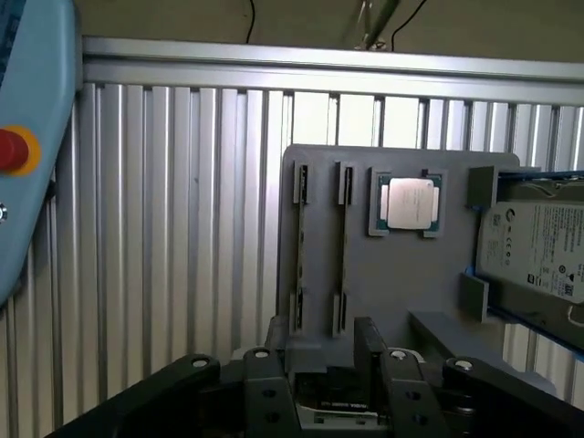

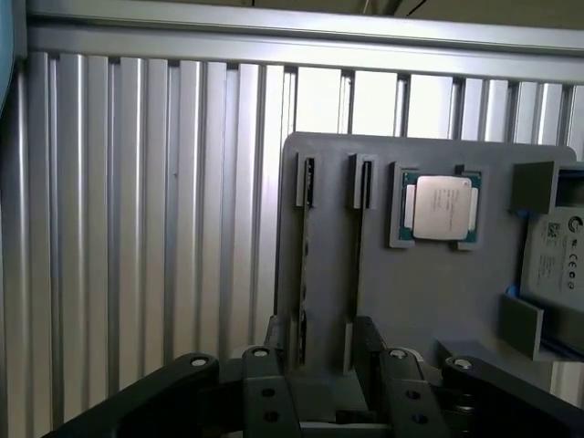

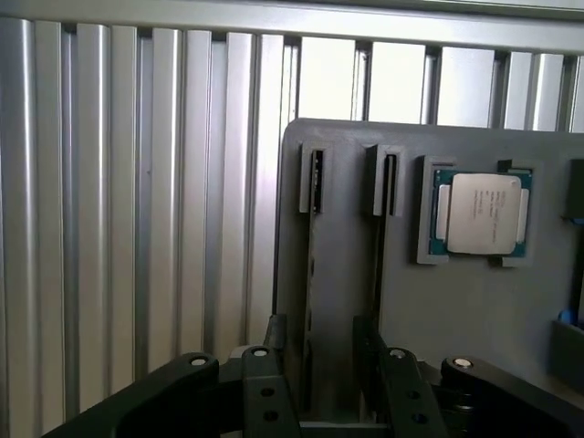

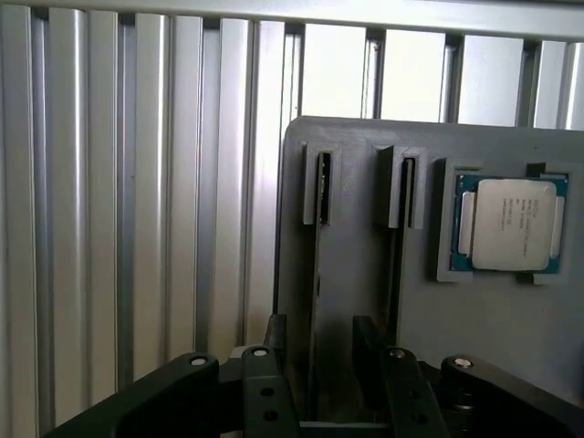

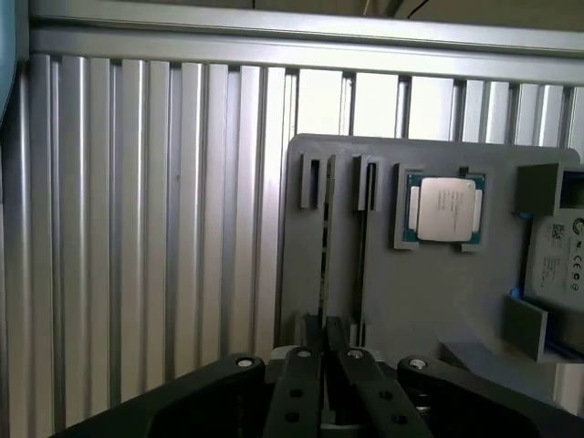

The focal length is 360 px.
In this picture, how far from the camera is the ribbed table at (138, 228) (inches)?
9.9 in
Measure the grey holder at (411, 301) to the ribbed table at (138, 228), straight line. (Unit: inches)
7.9 in
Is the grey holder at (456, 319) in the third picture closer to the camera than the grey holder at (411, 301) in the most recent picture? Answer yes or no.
Yes
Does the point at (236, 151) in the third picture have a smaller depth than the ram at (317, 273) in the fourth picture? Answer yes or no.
No
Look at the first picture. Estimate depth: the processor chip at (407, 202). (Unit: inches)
11.8 in
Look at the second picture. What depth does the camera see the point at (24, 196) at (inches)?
9.8 in
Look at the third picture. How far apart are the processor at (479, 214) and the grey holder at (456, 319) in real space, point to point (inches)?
2.5 in
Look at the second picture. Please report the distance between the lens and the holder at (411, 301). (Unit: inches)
10.1 in
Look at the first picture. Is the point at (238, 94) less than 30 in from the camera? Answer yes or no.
Yes
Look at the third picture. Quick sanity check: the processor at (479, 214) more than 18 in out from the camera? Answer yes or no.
No
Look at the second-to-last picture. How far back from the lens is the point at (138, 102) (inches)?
6.9 in
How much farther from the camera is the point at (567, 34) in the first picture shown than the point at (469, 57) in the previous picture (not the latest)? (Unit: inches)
39.7 in
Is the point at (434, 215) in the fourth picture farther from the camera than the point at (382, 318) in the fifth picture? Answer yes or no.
No
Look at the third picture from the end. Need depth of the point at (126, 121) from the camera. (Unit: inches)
7.8 in
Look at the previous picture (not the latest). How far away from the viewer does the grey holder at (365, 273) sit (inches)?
7.0 in
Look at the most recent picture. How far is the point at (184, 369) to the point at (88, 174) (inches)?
6.1 in
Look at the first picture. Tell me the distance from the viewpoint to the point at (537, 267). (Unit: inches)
9.5 in
